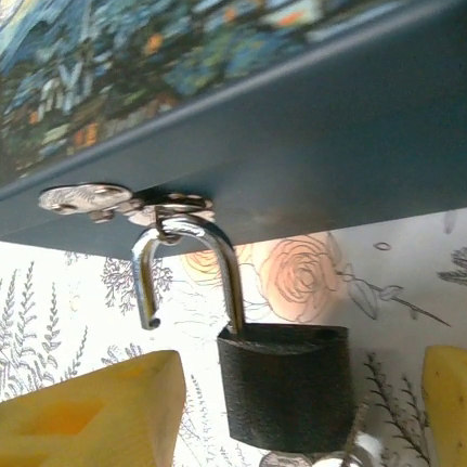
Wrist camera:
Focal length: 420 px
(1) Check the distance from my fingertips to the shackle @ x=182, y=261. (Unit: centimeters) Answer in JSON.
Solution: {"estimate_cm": 8.0}
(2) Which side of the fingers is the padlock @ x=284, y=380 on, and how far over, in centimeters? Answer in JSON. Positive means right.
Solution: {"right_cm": -0.4}
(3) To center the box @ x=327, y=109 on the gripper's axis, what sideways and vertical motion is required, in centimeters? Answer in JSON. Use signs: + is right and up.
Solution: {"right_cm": 0.2, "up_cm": 6.1}
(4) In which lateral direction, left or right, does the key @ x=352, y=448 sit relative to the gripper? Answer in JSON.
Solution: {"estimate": "right"}
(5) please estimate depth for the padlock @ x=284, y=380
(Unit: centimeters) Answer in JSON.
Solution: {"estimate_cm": 9.1}
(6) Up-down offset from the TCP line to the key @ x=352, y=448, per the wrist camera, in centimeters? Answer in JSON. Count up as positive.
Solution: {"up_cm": -2.4}
